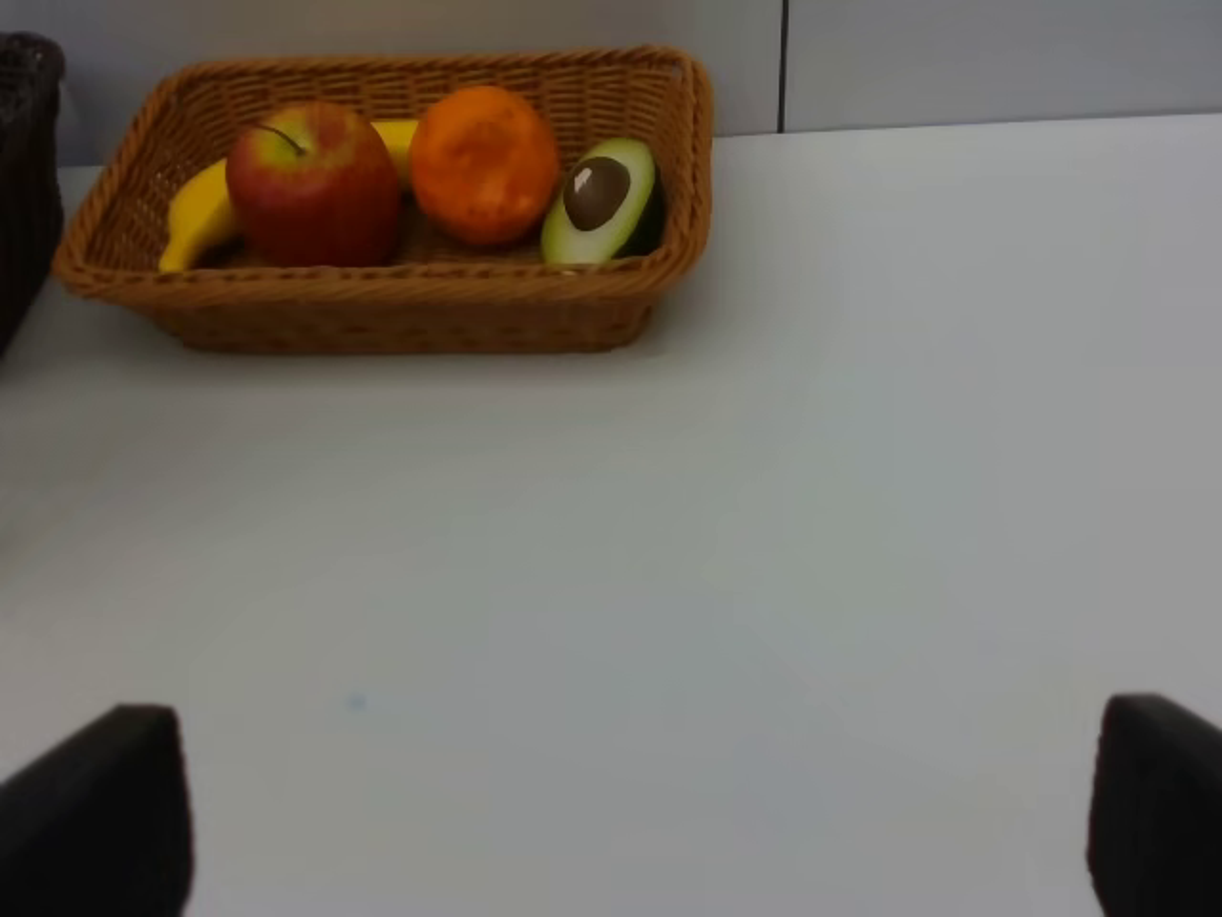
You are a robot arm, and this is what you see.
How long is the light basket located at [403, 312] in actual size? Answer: 29.3 centimeters.
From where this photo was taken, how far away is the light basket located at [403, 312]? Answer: 51.6 centimeters.
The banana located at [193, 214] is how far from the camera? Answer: 55.7 centimeters.
